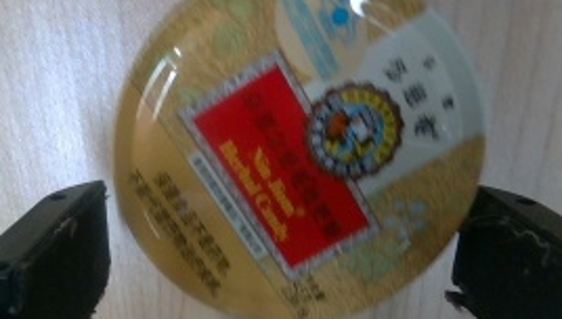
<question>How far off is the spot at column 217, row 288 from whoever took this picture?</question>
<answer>Roughly 0.078 m</answer>
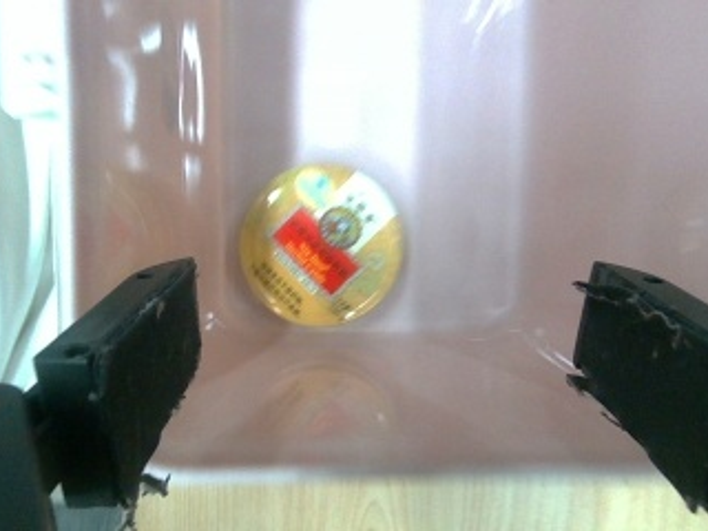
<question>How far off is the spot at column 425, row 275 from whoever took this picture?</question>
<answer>Roughly 0.230 m</answer>
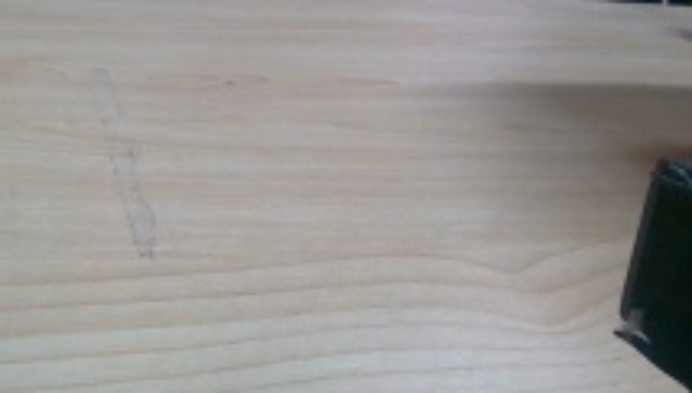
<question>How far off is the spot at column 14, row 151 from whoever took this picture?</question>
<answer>Roughly 0.248 m</answer>
